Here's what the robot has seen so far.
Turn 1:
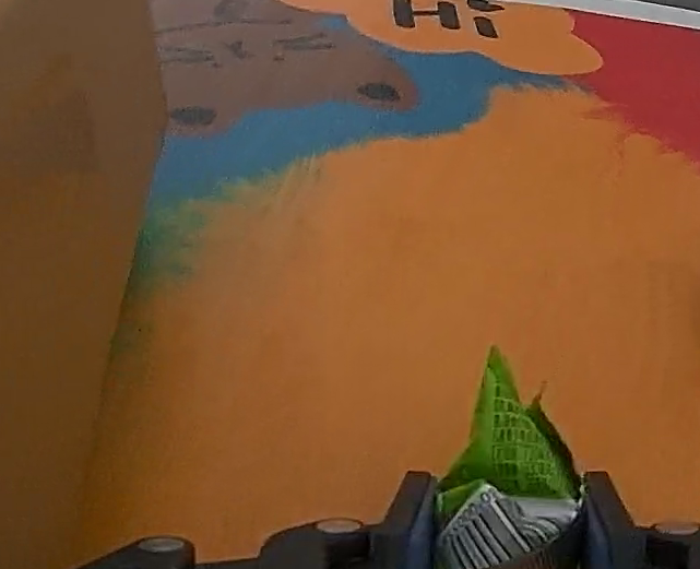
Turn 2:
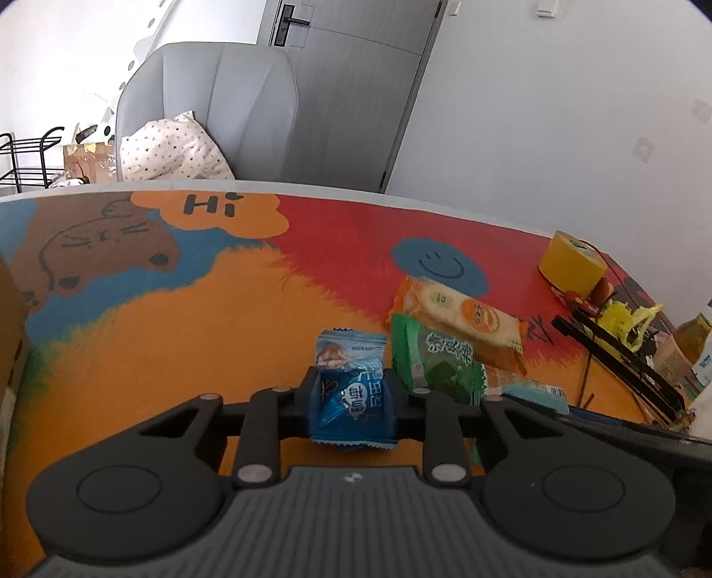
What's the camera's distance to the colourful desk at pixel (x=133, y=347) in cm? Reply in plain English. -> It's about 15.4 cm away.
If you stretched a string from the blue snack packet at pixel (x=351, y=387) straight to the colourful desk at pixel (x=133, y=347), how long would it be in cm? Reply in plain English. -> About 12.4 cm.
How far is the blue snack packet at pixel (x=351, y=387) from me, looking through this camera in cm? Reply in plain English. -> Roughly 13.1 cm from the viewpoint.
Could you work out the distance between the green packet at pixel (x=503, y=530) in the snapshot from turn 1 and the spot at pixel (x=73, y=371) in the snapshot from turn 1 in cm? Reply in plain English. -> Around 8.4 cm, point to point.
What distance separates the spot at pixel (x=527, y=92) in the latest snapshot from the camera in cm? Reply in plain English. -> Depth: 80.9 cm.
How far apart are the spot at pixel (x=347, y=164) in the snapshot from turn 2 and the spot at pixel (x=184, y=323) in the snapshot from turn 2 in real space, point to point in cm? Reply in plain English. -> Approximately 178.1 cm.
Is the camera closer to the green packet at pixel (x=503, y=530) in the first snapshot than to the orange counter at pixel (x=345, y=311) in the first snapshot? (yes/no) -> yes
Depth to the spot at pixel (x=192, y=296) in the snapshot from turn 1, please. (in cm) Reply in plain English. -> Looks like 22.2 cm.
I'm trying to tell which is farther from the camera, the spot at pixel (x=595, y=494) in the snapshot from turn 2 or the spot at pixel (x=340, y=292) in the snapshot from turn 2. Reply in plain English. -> It's the spot at pixel (x=340, y=292) in the snapshot from turn 2.
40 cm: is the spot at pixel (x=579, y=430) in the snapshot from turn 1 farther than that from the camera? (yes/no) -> no
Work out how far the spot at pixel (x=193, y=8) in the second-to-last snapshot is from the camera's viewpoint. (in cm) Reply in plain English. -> Somewhere near 37.4 cm.
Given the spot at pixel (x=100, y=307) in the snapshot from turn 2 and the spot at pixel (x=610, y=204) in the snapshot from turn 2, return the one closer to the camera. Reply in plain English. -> The spot at pixel (x=100, y=307) in the snapshot from turn 2 is closer to the camera.
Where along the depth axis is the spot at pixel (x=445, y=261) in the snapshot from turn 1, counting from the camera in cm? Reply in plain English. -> Close to 23.7 cm.
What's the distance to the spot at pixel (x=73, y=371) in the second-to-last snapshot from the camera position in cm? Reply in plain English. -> It's about 14.9 cm away.
